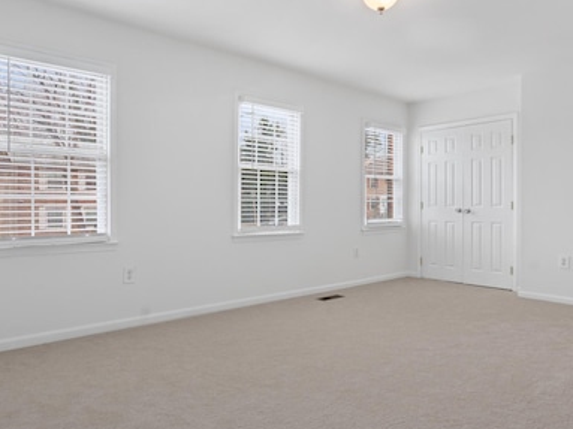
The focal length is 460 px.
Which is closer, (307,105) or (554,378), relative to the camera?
(554,378)

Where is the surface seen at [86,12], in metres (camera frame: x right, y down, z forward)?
(-1.61, -1.63, 3.84)

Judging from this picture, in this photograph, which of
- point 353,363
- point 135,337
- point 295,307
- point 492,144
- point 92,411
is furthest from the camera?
point 492,144

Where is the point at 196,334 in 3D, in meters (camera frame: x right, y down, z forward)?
(-0.73, 0.99, 3.85)

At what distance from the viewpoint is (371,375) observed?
2.85m

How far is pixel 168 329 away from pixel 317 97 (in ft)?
10.6

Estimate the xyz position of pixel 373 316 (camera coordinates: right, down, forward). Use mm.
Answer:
(852, 991, 4425)

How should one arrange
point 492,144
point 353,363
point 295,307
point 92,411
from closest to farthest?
point 92,411, point 353,363, point 295,307, point 492,144

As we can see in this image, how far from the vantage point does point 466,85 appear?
19.2 ft

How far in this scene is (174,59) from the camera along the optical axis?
4366 mm

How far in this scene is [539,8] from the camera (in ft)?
11.7

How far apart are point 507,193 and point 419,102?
1936 millimetres

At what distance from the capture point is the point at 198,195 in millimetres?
4526

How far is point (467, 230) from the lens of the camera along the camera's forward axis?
20.4 feet

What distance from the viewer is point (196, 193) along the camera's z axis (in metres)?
4.51

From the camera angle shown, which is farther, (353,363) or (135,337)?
(135,337)

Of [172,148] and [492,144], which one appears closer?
[172,148]

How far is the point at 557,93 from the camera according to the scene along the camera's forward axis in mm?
4988

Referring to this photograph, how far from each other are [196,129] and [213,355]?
2213 millimetres

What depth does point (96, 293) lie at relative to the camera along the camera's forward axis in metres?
3.90

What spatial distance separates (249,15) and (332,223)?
279 centimetres

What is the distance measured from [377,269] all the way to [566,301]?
2368mm

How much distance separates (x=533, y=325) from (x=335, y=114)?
332 cm
